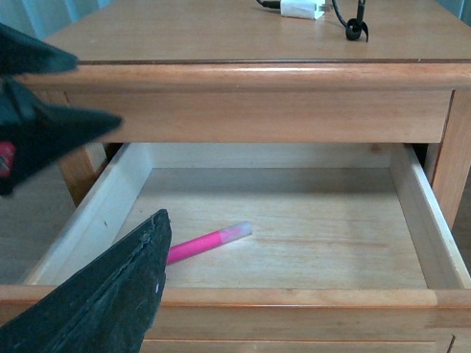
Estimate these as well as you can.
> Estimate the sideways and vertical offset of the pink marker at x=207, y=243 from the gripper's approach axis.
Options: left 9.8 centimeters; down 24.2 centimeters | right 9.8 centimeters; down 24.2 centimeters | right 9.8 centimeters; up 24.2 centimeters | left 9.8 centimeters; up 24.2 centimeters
left 9.8 centimeters; down 24.2 centimeters
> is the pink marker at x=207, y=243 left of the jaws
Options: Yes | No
Yes
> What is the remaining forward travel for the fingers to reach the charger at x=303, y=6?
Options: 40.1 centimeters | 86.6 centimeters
40.1 centimeters
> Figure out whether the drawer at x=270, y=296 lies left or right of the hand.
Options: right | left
left
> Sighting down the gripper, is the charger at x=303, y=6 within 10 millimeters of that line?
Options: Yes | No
No
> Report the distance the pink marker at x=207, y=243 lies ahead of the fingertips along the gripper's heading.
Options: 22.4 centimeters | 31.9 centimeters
22.4 centimeters
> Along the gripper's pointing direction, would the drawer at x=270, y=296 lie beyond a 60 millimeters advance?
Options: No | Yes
Yes
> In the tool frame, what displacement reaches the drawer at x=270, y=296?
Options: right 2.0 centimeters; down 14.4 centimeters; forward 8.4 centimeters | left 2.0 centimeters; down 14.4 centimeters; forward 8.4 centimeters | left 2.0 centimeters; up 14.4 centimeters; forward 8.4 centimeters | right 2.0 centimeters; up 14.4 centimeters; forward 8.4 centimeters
left 2.0 centimeters; down 14.4 centimeters; forward 8.4 centimeters
